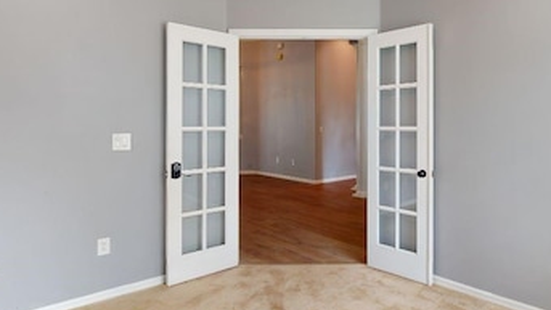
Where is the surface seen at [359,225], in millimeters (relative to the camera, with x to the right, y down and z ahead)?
(1120, 922, 5063)

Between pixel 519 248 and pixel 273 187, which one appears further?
pixel 273 187

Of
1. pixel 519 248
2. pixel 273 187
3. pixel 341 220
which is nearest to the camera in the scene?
pixel 519 248

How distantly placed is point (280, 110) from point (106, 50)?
656 centimetres

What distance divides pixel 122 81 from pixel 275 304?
203 cm

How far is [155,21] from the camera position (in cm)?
339

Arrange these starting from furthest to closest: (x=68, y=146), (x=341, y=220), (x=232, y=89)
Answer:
(x=341, y=220) → (x=232, y=89) → (x=68, y=146)

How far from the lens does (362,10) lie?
3.55m

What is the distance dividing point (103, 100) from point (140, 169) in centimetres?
58

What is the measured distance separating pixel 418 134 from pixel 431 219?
27.7 inches

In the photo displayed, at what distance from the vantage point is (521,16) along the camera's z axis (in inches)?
98.5

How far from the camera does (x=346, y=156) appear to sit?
9.00 meters

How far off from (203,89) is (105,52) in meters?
0.76

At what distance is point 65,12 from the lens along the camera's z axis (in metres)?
3.00

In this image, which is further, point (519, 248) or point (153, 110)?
point (153, 110)

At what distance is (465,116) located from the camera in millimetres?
2881

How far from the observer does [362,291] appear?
9.94ft

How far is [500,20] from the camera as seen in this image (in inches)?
103

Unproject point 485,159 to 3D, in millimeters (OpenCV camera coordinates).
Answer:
(1573, 37, 2748)

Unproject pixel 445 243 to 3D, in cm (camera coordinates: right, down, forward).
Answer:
(139, 72, 304)

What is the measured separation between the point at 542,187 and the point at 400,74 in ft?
4.74

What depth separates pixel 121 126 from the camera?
10.7 feet

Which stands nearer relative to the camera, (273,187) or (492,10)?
(492,10)
